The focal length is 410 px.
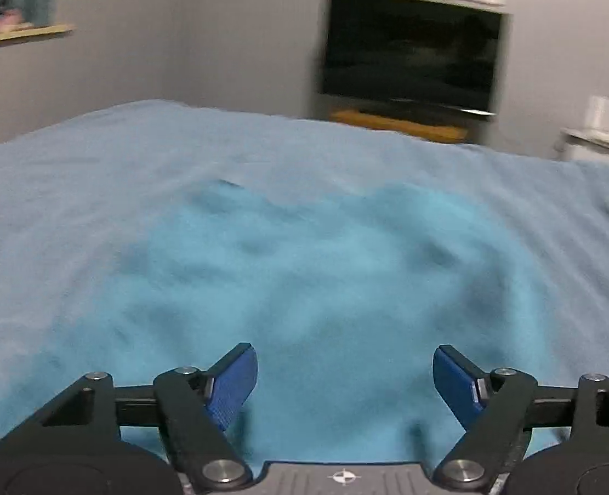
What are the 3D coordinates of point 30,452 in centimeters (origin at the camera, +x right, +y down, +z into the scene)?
(-5.2, 3.7, 5.6)

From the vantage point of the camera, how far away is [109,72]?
1.792m

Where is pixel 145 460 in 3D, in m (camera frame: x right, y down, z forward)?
(-0.028, 0.036, 0.059)

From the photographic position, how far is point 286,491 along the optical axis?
0.055m

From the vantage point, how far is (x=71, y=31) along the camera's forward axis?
154.0cm

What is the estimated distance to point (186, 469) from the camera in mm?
61

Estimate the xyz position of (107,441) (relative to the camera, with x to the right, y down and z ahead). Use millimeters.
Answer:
(-37, 35, 63)

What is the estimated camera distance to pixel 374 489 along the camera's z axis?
5.4 centimetres

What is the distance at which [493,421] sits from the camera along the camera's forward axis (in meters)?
0.068

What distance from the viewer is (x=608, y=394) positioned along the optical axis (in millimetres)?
69

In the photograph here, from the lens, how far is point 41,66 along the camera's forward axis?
1483 millimetres

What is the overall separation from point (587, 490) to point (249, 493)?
0.053m

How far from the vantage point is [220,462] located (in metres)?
0.061

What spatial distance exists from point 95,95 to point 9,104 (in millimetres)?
477
